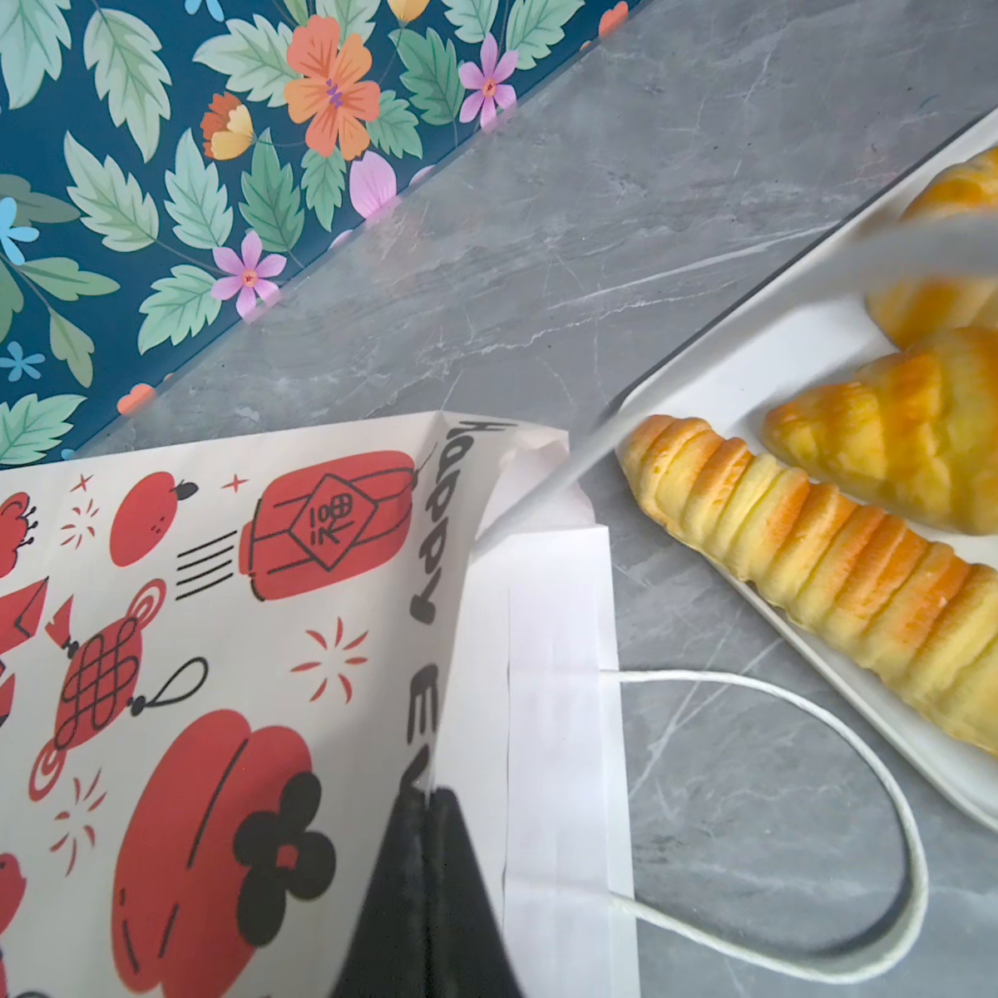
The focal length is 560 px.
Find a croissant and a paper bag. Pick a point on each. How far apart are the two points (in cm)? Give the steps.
Croissant: pixel (931, 642), depth ≈ 18.2 cm
Paper bag: pixel (165, 667), depth ≈ 16.5 cm
Difference in the image plane ≈ 24.2 cm
Depth difference = 18.2 - 16.5 = 1.7 cm
Distance = √(difference in the image plane² + depth difference²) = √(24.2² + 1.7²) = 24.3 cm
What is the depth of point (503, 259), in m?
0.374
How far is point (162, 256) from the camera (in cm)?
40.6
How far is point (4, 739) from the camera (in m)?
0.188
